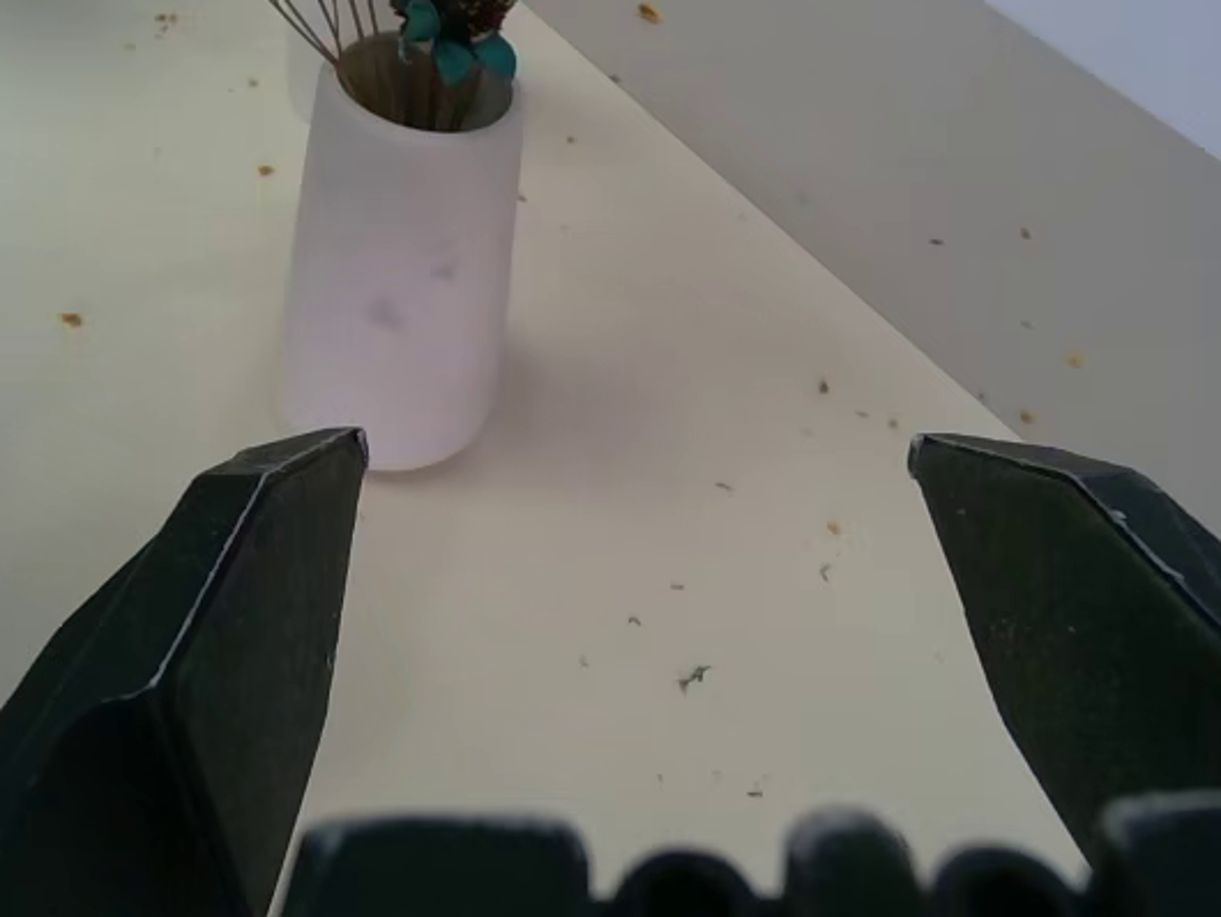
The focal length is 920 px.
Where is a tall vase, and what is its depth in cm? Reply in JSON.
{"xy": [406, 217], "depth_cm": 24.6}
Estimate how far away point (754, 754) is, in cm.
29.3
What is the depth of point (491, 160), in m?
0.24
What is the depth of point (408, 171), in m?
0.24
